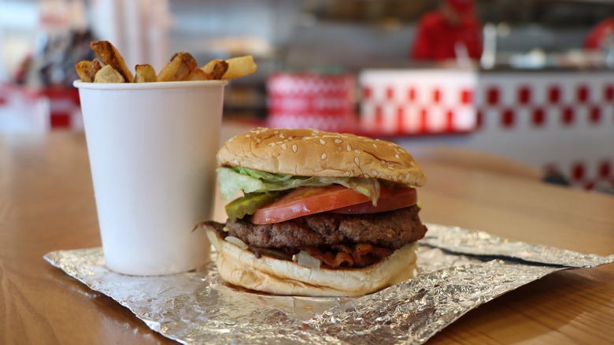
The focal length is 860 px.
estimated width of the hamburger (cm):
11.9
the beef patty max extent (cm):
10.9
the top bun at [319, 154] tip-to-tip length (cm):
10.8
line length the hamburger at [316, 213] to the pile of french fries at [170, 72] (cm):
11.0
